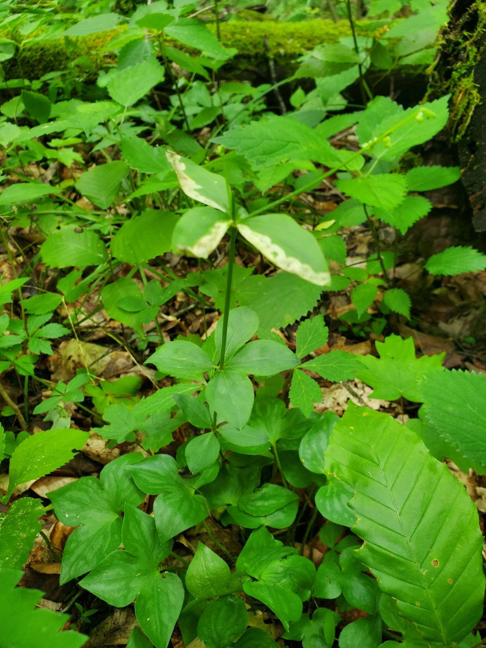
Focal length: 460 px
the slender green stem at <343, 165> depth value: 242 mm
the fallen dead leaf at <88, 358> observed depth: 459 mm
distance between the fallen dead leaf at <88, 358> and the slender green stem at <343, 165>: 325 mm
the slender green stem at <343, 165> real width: 2 mm
